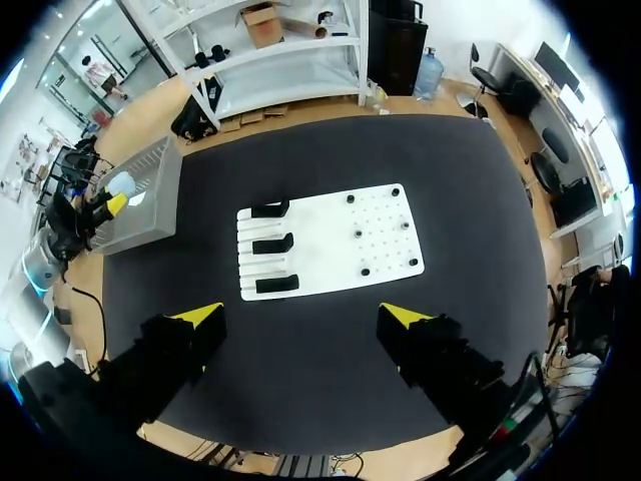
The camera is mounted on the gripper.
How far is the spot at pixel (x=190, y=128) from where the picture was taken?
51.9 inches
Guess how far the spot at pixel (x=197, y=93) is from the lens.
41.9 inches
At what distance from the camera does the spot at pixel (x=346, y=396) appear?
10.3 inches
